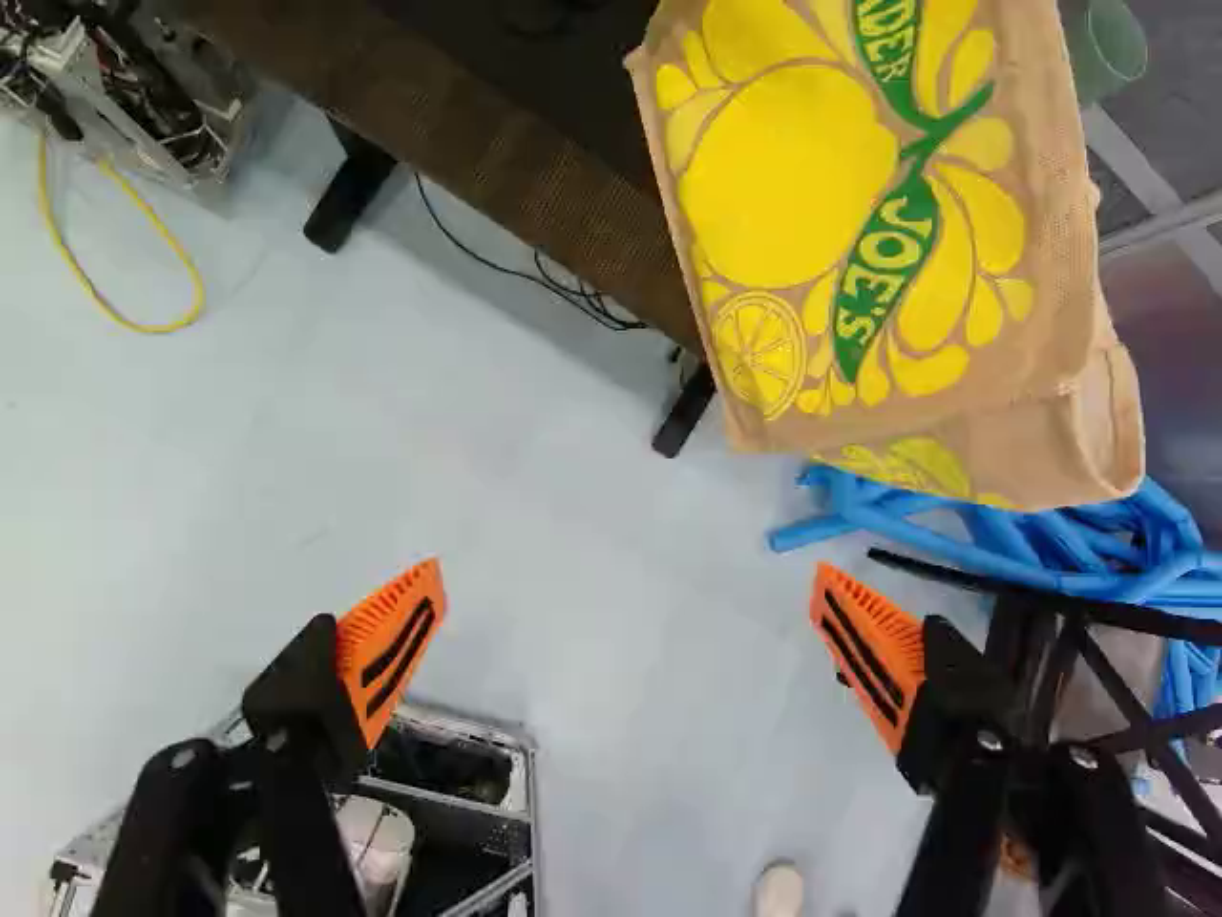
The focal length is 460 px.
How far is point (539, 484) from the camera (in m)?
1.09
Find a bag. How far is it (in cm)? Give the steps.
Location: (821, 211)
Edge pixels: (687, 291), (1097, 207)
Span in the image = √((1097 - 687)² + (291 - 207)²) = 419 px
True span ≈ 31.2 cm
Distance = focal length × true span / span in the image = 460 × 31.2 / 419 = 34.3 cm
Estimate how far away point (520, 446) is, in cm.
108.0
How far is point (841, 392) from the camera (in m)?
0.37
